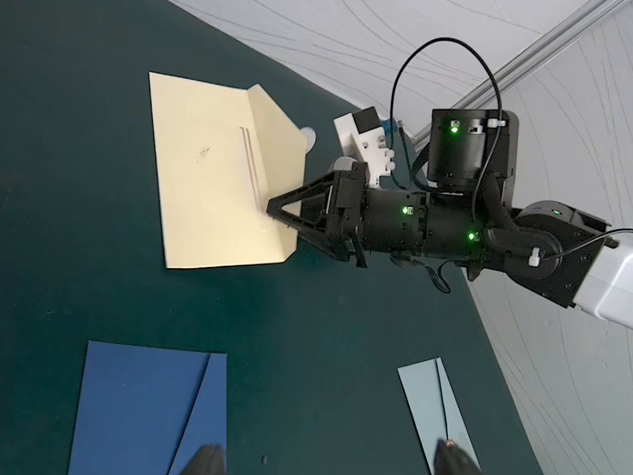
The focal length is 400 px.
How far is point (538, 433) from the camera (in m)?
0.713
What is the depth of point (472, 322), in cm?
71.7
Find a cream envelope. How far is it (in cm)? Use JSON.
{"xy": [229, 142], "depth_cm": 46.9}
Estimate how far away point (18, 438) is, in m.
0.236
